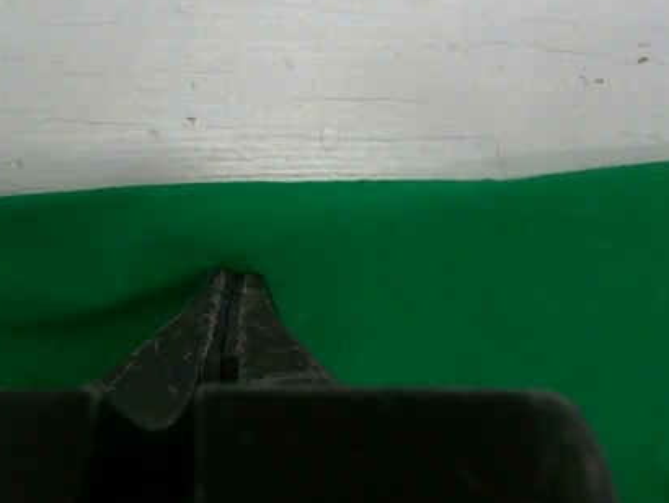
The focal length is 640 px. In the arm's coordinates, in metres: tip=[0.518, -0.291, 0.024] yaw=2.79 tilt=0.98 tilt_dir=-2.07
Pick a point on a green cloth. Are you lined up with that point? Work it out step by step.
Green cloth: at (629, 291)
Going straight down, the gripper lands at: (235, 287)
Offset right in the image ≈ 0.101 m
Offset up in the image ≈ -0.001 m
Image right, in the arm's axes = (cos(yaw), sin(yaw)) = (cos(2.79), sin(2.79)) = (-0.939, 0.344)
Image up, in the arm's axes = (-sin(yaw), cos(yaw)) = (-0.344, -0.939)
Move = offset right * image right + offset up * image up = 0.101 * (-0.939, 0.344) + (-0.001) * (-0.344, -0.939) = (-0.094, 0.036) m
Goal = tip + move = (0.518, -0.291) + (-0.094, 0.036) = (0.424, -0.255) m
Distance to move = sqrt((-0.094)^2 + 0.036^2) = 0.101 m
Lined up (within 0.02 m)? 0.101 >= 0.02, so no
